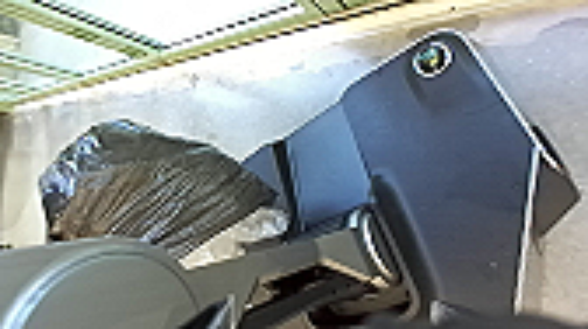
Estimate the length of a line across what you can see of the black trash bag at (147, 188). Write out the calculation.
Physical size ~ 32.0 cm
Opposite edges: (48, 174), (266, 205)
Apparent size = sqrt((266 - 48)**2 + (205 - 174)**2) = 220 px
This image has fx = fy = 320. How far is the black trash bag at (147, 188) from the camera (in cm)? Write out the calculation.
Distance from the camera = focal length * physical size / apparent size = 320 * 32.0 / 220 = 46.5 cm
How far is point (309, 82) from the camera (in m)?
0.959
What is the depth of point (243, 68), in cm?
114.3
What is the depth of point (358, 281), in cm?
42.5
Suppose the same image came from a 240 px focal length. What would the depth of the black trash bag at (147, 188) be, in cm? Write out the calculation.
Distance from the camera = focal length * physical size / apparent size = 240 * 32.0 / 220 = 34.9 cm
